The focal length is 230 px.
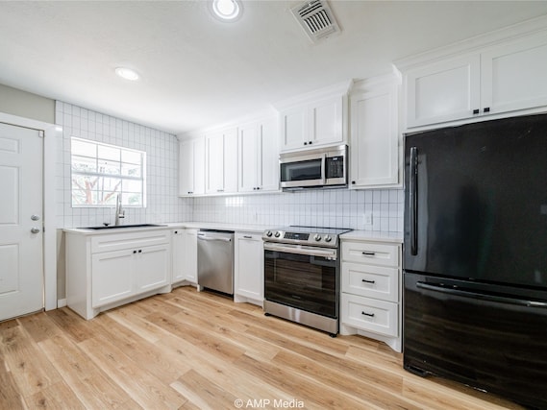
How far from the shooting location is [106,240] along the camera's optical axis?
2.58 m

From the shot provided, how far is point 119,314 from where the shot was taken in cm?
259

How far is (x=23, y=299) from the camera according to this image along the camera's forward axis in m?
2.48

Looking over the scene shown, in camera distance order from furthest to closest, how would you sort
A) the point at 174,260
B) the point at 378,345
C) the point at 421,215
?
the point at 174,260 > the point at 378,345 > the point at 421,215

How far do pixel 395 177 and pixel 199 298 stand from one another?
280 cm

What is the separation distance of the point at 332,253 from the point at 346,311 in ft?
1.86

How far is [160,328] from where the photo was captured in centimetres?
229

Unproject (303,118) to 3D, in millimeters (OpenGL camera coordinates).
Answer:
(342, 1002, -2659)

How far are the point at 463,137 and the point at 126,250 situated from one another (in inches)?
136

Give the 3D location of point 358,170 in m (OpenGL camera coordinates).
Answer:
(0.88, 0.36, -2.40)

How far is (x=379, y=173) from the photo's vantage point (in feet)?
7.55

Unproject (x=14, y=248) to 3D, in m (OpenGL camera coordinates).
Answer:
(-2.81, -0.47, -2.43)

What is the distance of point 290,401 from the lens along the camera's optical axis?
146 centimetres

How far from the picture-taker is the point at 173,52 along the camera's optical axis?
1879mm

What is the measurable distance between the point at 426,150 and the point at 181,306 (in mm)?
3003

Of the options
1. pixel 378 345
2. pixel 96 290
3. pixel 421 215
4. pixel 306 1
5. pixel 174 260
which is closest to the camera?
pixel 306 1

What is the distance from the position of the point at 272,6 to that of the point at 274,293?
2.51 meters

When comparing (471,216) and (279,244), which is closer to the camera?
(471,216)

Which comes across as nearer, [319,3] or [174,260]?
[319,3]

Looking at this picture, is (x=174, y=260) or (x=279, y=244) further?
(x=174, y=260)

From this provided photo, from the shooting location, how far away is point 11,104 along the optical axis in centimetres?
242

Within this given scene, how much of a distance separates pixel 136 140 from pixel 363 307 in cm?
381

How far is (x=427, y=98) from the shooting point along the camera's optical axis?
1.94 meters
